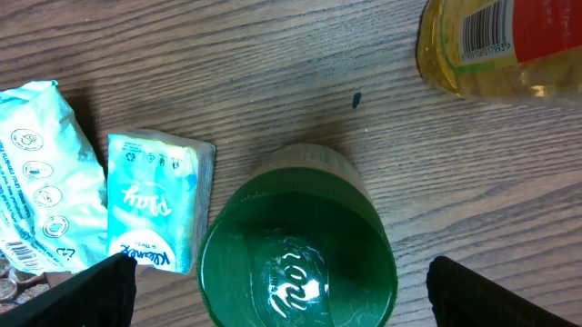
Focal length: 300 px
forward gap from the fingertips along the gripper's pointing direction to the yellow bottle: 23 millimetres
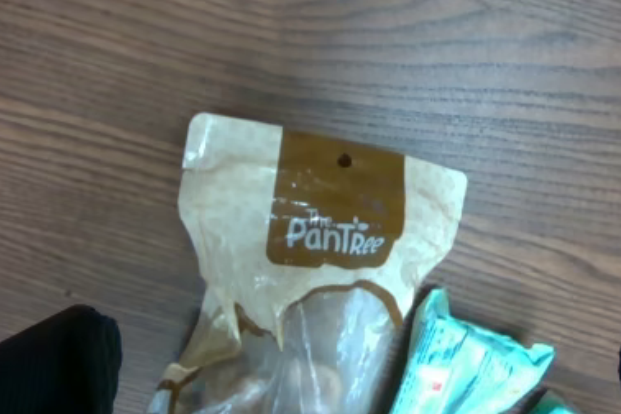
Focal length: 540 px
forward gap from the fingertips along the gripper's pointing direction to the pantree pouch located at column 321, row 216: 143 millimetres
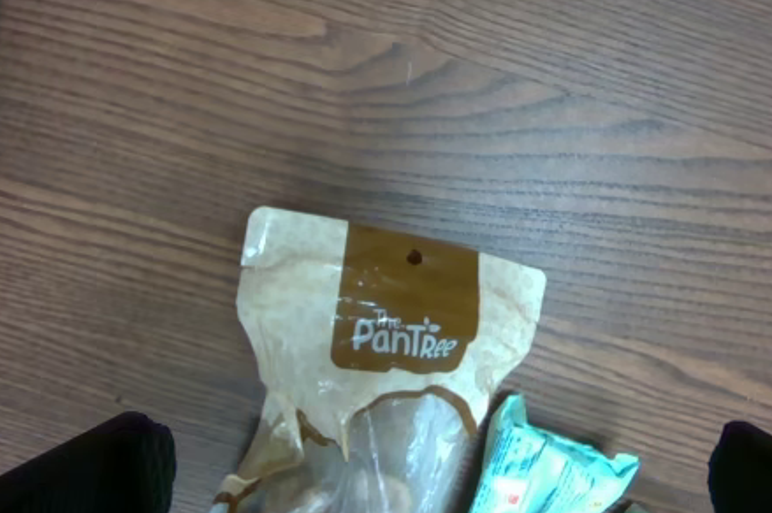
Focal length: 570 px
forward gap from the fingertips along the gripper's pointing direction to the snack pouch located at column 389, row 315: 142 millimetres
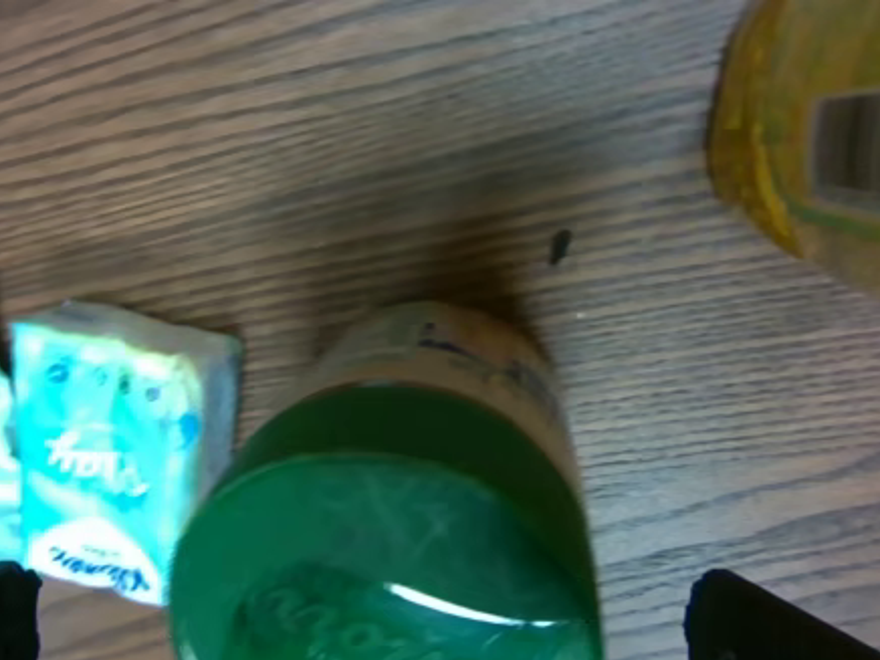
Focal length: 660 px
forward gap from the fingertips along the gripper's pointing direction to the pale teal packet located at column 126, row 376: 68 millimetres
